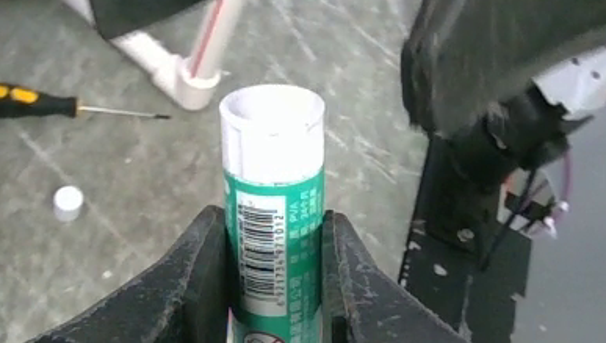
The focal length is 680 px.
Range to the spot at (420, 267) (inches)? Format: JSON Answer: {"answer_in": 23.9}
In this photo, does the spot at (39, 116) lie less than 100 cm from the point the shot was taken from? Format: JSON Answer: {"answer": true}
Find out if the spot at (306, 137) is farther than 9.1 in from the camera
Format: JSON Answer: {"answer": false}
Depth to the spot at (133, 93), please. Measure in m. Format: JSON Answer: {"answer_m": 0.587}
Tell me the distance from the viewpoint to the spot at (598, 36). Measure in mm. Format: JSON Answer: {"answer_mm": 104}
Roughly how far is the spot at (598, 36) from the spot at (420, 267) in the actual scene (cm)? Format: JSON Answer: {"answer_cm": 51.8}
